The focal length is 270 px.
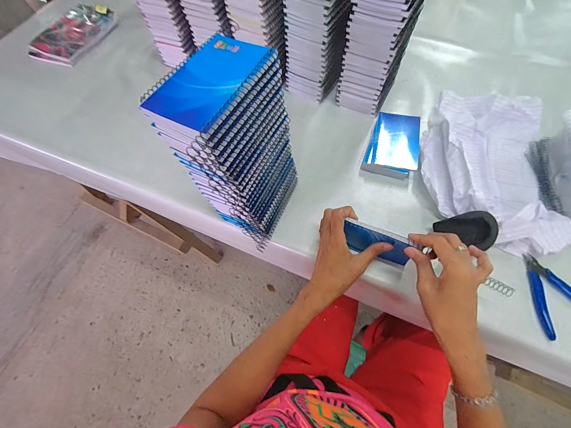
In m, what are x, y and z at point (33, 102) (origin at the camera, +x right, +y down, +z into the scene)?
(-0.596, -0.263, 0.662)

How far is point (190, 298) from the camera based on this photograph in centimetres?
117.2

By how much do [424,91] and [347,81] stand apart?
0.618 ft

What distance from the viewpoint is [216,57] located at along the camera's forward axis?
30.0 cm

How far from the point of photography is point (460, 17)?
2.307 feet

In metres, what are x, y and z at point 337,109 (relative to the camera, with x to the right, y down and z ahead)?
(0.115, -0.228, 0.586)

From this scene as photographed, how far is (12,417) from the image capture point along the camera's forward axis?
954mm

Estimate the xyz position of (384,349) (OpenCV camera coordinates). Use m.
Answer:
(0.212, 0.291, 0.561)

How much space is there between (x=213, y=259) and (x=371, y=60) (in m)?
1.017

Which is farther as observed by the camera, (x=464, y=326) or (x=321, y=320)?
(x=321, y=320)

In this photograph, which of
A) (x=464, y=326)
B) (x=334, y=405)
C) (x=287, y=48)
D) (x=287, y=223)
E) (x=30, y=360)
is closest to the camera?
(x=464, y=326)

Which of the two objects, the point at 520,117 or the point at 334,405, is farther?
the point at 520,117

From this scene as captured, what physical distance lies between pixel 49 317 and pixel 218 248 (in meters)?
0.714

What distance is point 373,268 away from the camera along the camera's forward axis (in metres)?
0.426

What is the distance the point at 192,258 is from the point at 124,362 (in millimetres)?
463

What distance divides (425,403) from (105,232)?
140.5 cm

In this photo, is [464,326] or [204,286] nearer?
[464,326]

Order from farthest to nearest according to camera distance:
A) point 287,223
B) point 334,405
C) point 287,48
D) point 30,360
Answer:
point 30,360, point 287,48, point 287,223, point 334,405

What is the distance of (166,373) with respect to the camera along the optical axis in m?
1.036

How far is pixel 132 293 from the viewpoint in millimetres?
1172

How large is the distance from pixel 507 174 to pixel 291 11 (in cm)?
48.4

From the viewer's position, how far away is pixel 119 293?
46.15 inches

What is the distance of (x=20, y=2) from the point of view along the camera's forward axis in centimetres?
84.8
